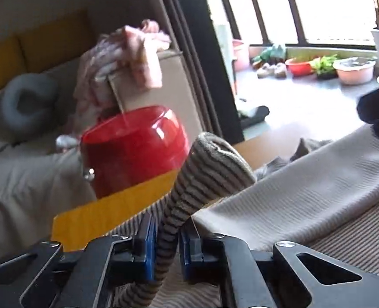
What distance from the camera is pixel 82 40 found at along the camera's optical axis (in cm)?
158.1

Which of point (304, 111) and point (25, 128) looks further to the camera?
point (304, 111)

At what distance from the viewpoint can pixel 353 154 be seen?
0.320 meters

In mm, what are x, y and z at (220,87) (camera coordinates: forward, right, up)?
(1645, 165, 344)

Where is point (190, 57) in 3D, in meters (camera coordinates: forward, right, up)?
(1.213, 0.010, 0.371)

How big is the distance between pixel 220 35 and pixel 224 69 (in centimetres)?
36.0

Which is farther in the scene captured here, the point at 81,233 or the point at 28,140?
the point at 28,140

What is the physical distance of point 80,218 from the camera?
442 millimetres

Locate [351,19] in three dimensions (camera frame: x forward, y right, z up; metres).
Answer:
(2.375, 1.430, 1.143)

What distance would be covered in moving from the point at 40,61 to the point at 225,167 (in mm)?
1672

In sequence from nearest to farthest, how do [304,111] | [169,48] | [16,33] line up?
[169,48], [16,33], [304,111]

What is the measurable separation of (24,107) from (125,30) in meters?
0.714

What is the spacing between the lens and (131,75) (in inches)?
37.20

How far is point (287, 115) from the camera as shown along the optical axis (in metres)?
2.078

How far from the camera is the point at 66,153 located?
3.311 feet

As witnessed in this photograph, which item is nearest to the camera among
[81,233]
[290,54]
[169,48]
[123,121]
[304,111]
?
[81,233]

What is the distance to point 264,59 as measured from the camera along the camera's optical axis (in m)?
3.466

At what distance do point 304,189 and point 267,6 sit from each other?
362.0 cm

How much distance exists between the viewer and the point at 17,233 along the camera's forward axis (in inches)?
36.39

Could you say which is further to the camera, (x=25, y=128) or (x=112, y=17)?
(x=112, y=17)

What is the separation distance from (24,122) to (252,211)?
52.21 inches

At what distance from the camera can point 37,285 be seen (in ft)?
0.234

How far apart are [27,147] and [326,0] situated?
2.712 m
